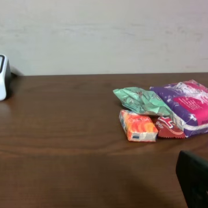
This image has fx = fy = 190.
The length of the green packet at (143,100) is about 112 millimeters.
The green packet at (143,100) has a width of 50 millimeters.
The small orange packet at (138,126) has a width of 66 millimeters.
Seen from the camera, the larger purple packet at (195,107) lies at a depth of 339 millimeters.
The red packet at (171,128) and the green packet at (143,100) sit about 72 millimeters from each other.
